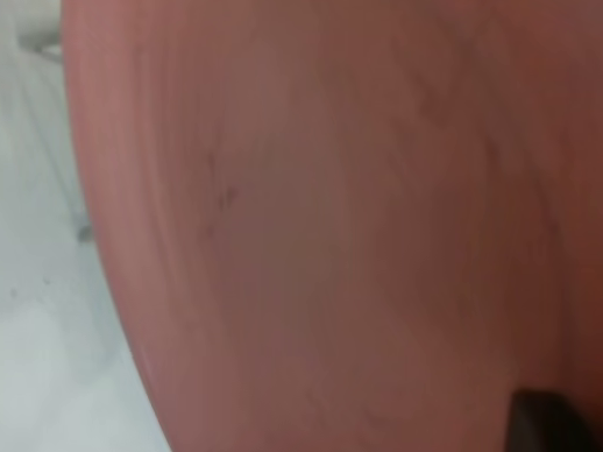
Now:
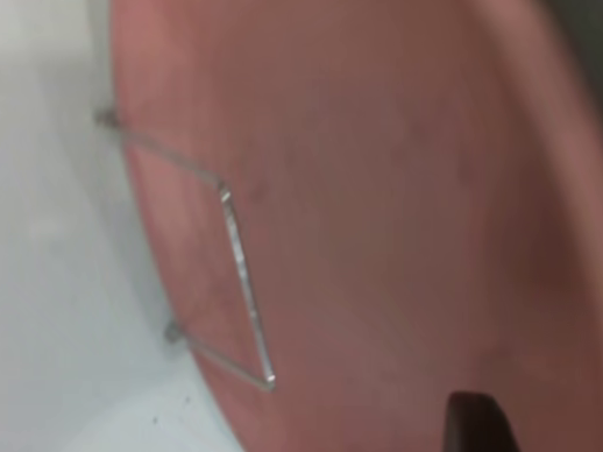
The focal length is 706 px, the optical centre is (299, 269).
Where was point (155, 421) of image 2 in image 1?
[13, 299]
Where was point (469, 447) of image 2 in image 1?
on the gripper
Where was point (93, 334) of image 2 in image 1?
out of view
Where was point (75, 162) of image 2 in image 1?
out of view
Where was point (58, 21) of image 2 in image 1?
out of view
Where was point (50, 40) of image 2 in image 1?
out of view
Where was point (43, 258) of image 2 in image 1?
out of view
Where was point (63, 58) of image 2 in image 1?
out of view
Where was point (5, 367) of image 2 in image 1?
out of view
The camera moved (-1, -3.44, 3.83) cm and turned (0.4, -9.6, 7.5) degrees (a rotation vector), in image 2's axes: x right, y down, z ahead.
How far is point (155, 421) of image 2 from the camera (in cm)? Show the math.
In image 1: (13, 299)
Lens distortion: small
Corrected for the turn = (13, 299) rotated by (-0.4, 9.6, -7.5) degrees = (149, 330)
Shift in y = 330 - 421 = -91 px
Pixels from centre = 330 - 269 = 61 px
Depth = (focal length * move down - pixels from centre * move ahead) / shift = (706 * (-3.44) - 61 * 3.83) / (-91) = (-2428.64 - 233.63) / (-91) = -2662.27 / (-91) = 29.3 cm
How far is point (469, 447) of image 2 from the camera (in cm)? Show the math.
In image 1: it moves with the camera, so can't triangulate
Depth ~ 10.1 cm
